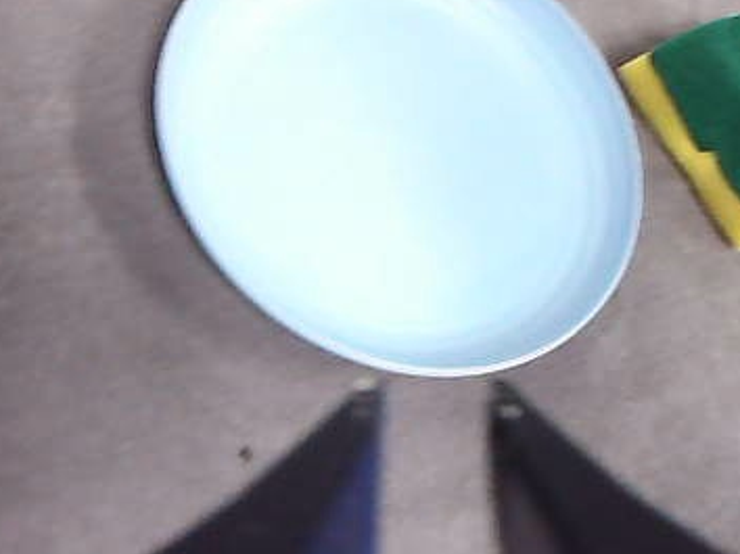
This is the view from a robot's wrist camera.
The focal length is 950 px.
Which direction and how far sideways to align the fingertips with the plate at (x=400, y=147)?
16 mm left.
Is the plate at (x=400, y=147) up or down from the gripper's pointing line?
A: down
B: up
A: down
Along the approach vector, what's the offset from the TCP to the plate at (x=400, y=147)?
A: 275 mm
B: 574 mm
A: 275 mm
